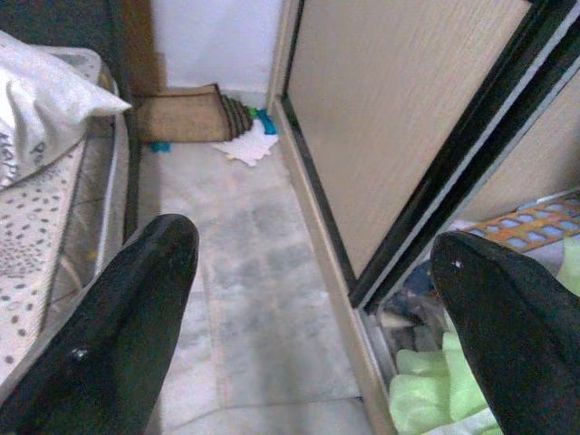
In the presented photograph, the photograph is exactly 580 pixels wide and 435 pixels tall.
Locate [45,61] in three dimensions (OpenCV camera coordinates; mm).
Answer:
(-333, -213, 496)

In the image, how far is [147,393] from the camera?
0.239ft

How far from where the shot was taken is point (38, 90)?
46.8 centimetres

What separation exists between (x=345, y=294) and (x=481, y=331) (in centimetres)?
79.8

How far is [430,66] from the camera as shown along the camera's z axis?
559mm

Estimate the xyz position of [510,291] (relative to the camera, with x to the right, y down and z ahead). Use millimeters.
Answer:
(41, 14, 70)

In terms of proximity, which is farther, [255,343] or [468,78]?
[255,343]

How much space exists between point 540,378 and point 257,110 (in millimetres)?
1363

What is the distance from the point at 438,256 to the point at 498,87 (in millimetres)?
443

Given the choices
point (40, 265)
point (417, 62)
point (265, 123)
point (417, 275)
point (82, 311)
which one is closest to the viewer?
point (82, 311)

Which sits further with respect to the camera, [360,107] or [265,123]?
[265,123]

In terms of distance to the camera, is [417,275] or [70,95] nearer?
[70,95]

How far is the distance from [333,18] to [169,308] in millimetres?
933

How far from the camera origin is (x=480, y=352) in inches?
3.12

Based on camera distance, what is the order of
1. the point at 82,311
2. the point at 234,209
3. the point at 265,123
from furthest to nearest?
the point at 265,123 → the point at 234,209 → the point at 82,311

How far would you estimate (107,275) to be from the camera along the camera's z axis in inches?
2.71

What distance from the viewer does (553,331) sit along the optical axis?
0.06 m

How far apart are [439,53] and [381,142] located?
19.6 centimetres

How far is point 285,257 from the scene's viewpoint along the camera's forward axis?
98.0 cm

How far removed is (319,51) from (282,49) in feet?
0.86

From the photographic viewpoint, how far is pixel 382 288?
0.76 meters

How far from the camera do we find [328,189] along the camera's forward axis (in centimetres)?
94.8

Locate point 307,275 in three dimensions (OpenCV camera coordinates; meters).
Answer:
(0.038, 0.150, 0.959)
